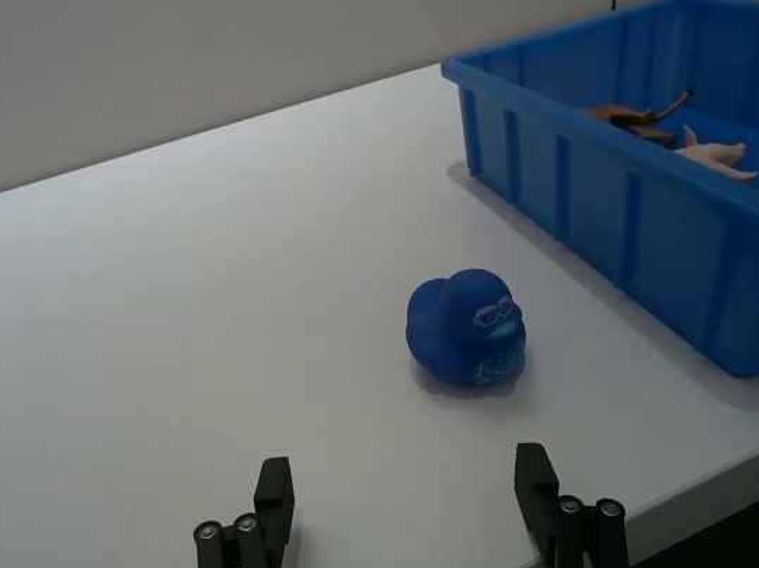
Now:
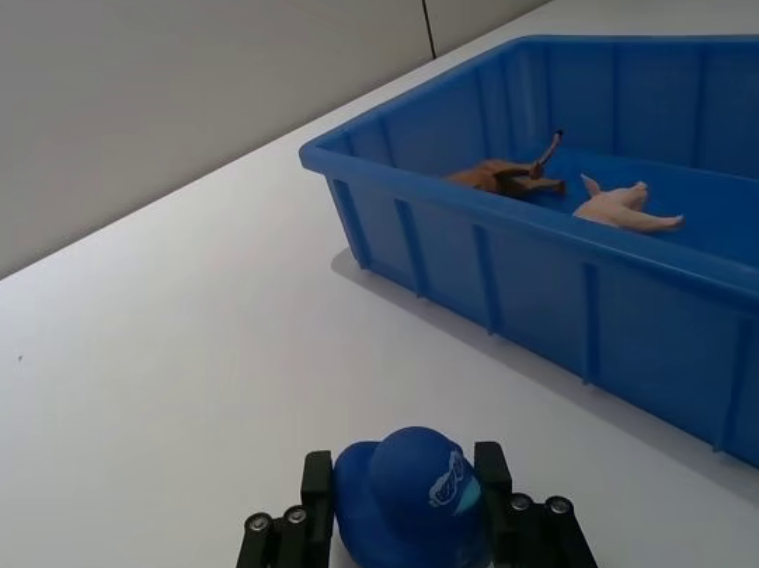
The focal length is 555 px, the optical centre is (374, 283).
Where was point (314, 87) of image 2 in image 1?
[484, 20]
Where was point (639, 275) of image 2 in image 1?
[661, 183]
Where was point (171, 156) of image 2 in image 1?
[342, 59]
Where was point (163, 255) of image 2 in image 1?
[315, 136]
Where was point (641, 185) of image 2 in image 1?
[741, 146]
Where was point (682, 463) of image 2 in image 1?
[668, 357]
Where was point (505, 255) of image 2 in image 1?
[578, 167]
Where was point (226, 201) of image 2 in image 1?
[377, 104]
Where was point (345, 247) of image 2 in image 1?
[463, 157]
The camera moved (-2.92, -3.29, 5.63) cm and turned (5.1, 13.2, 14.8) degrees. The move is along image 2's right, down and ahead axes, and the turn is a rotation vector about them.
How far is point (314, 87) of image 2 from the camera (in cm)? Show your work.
Same point in image 1: (484, 20)
Lens distortion: small
Corrected for the turn = (484, 20) rotated by (-5.1, -13.2, -14.8) degrees = (293, 77)
Disparity in x = 293 − 314 = -21 px
Pixels from centre = 293 − 374 = -81 px
Depth = (focal length × move right − pixels from centre × move ahead) / disparity = (555 × (-2.92) − (-81) × 5.63) / (-21) = (-1620.6 − (-456.03)) / (-21) = -1164.57 / (-21) = 55.5 cm
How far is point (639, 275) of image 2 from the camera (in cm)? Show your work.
Same point in image 1: (661, 183)
Lens distortion: small
Corrected for the turn = (661, 183) rotated by (-5.1, -13.2, -14.8) degrees = (487, 191)
Disparity in x = 487 − 639 = -152 px
Pixels from centre = 487 − 374 = 113 px
Depth = (focal length × move right − pixels from centre × move ahead) / disparity = (555 × (-2.92) − 113 × 5.63) / (-152) = (-1620.6 − 636.19) / (-152) = -2256.79 / (-152) = 14.8 cm
